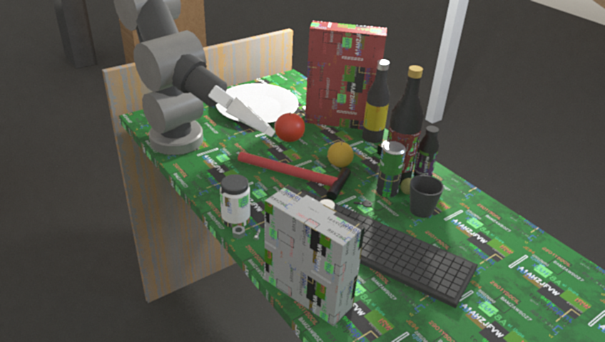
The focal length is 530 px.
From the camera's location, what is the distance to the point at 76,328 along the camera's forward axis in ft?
6.39

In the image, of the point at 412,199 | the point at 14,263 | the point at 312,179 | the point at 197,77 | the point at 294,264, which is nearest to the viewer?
the point at 294,264

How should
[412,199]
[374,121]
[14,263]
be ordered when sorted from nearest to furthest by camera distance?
[412,199]
[374,121]
[14,263]

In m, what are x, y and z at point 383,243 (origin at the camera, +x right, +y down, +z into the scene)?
(0.173, 0.155, 1.138)

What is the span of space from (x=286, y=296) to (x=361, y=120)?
2.187 feet

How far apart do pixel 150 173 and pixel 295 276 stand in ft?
3.06

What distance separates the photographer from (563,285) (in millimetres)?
1085

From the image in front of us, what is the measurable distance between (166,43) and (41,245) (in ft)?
5.04

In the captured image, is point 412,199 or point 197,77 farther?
point 412,199

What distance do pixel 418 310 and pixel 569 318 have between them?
28.9 cm

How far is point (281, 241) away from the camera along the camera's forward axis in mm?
966

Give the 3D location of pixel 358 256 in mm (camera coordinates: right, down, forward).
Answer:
(98, 151, 933)

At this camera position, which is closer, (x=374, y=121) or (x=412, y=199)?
(x=412, y=199)

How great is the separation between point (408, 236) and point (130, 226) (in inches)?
63.11

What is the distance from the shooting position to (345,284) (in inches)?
36.98

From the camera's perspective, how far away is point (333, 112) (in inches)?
60.32

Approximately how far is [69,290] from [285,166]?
124.6 cm

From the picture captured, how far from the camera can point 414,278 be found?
1.06 metres

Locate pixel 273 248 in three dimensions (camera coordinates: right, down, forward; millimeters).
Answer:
(-54, 144, 992)

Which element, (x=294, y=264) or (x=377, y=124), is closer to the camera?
(x=294, y=264)

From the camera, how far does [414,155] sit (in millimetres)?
1302

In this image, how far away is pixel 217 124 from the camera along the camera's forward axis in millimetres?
1538

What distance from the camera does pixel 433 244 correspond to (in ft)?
3.83
